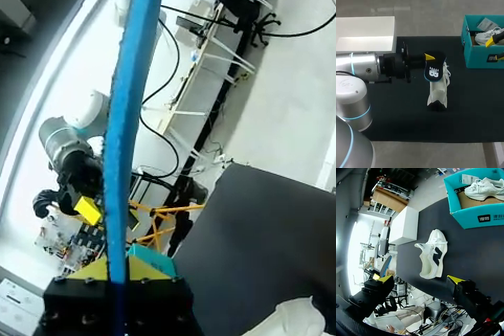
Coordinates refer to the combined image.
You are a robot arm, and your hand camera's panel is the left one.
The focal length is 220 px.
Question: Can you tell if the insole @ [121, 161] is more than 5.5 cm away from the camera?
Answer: yes

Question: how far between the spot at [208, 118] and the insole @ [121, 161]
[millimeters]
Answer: I'd say 3389 mm.

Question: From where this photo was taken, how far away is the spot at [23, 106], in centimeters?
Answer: Roughly 239.2 cm from the viewpoint.

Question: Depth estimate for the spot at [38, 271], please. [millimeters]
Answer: Estimated at 2933 mm.

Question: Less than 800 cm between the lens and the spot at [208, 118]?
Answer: yes

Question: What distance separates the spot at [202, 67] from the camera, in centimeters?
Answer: The depth is 313.0 cm.

